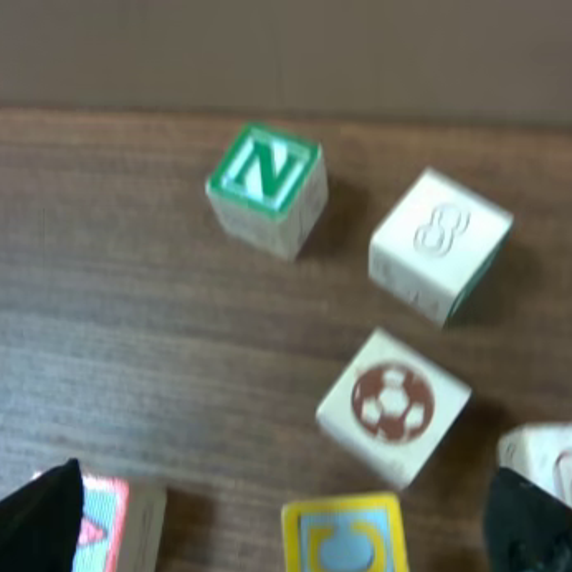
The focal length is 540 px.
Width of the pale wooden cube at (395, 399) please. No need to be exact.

Around 3 cm

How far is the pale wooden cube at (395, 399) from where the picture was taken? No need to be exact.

Around 14 cm

